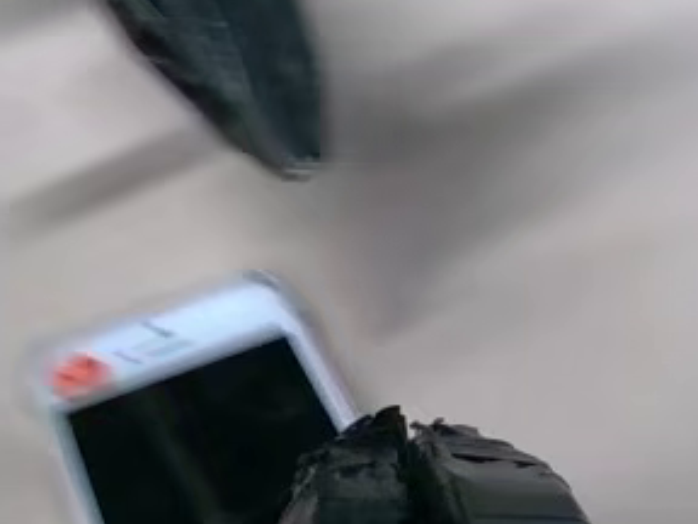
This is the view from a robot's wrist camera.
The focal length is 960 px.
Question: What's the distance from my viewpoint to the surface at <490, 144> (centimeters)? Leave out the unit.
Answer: 24.7

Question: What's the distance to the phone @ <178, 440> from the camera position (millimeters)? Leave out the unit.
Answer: 193

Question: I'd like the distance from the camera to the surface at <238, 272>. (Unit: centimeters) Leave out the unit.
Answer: 22.2

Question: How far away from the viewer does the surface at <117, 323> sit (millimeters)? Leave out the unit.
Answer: 211

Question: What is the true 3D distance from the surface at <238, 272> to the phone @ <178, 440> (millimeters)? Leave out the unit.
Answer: 46

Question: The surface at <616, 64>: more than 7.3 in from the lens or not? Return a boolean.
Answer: true

